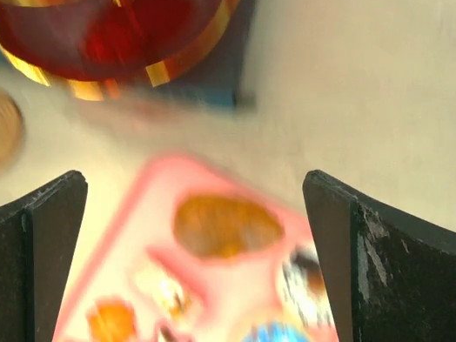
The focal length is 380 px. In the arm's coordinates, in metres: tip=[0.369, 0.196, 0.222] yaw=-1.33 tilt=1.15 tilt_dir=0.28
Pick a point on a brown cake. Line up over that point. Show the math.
Brown cake: at (225, 228)
Going straight down, the gripper lands at: (216, 212)
Error right in the image: about 0.007 m
Error up in the image: about -0.014 m
Image right, in the arm's axes = (cos(yaw), sin(yaw)) = (cos(-1.33), sin(-1.33)) = (0.238, -0.971)
Image up, in the arm's axes = (-sin(yaw), cos(yaw)) = (0.971, 0.238)
Move = error right * image right + error up * image up = 0.007 * (0.238, -0.971) + (-0.014) * (0.971, 0.238) = (-0.012, -0.010) m
New position = tip + move = (0.369, 0.196) + (-0.012, -0.010) = (0.357, 0.186) m
Distance to move = sqrt((-0.012)^2 + (-0.010)^2) = 0.016 m
Lined up before moving (within 0.02 m)? 0.016 < 0.02, so yes
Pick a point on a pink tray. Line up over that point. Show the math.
Pink tray: at (233, 287)
Going straight down, the gripper lands at: (216, 212)
Error right in the image: about 0.013 m
Error up in the image: about -0.065 m
Image right, in the arm's axes = (cos(yaw), sin(yaw)) = (cos(-1.33), sin(-1.33)) = (0.238, -0.971)
Image up, in the arm's axes = (-sin(yaw), cos(yaw)) = (0.971, 0.238)
Move = error right * image right + error up * image up = 0.013 * (0.238, -0.971) + (-0.065) * (0.971, 0.238) = (-0.060, -0.028) m
New position = tip + move = (0.369, 0.196) + (-0.060, -0.028) = (0.309, 0.168) m
Distance to move = sqrt((-0.060)^2 + (-0.028)^2) = 0.066 m
Lined up before moving (within 0.02 m)? 0.066 >= 0.02, so no
